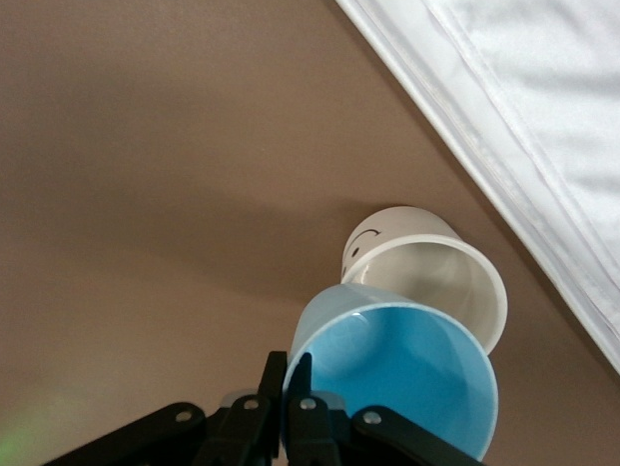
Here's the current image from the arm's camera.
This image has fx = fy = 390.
**What's the camera depth reading for the small bright blue handleless cup at x=396, y=375 in centimetres? Digits only.**
20.2

**What's the camera depth reading for the surface at x=285, y=191 in centimetres? Digits only.**
28.5

**What's the camera depth reading for the surface at x=133, y=114 in centimetres? Digits only.**
28.0

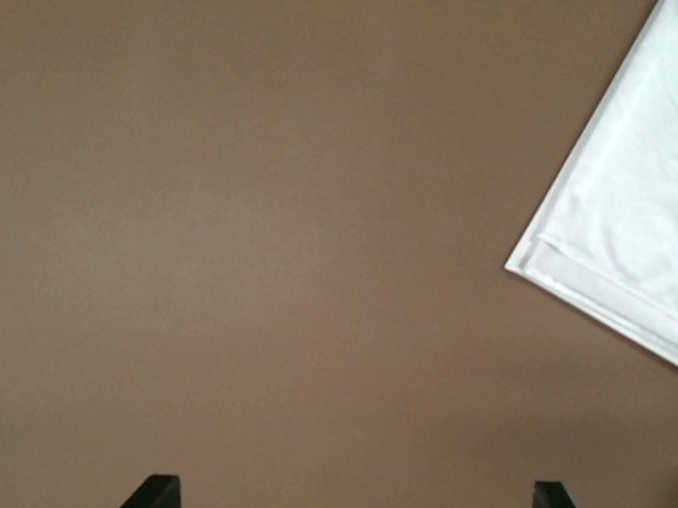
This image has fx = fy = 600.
**What's the camera depth reading for the surface at x=559, y=443 in centimetres? Digits only.**
57.3

**What's the camera depth reading for the surface at x=115, y=487 in centimetres? Digits only.**
60.5

**What's the camera depth reading for the surface at x=654, y=485 in centimetres? Digits only.**
56.2

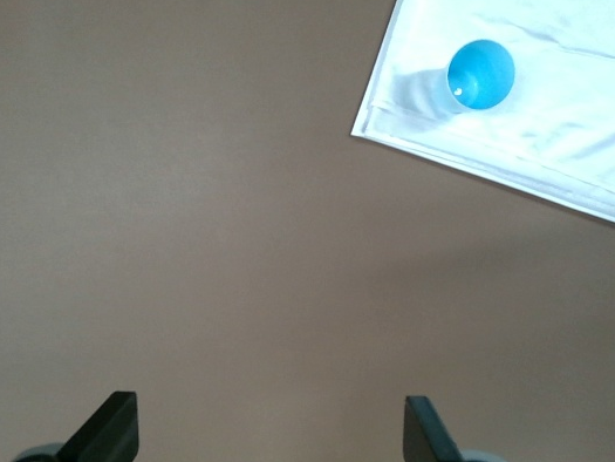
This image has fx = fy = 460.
**What's the camera depth reading for the surface at x=510, y=95 in centimetres? Digits only.**
58.3

**What's the camera depth reading for the blue cup at x=479, y=76 in centimetres? Digits only.**
52.8

**What's the camera depth reading for the surface at x=104, y=174 in centimetres? Digits only.**
59.8

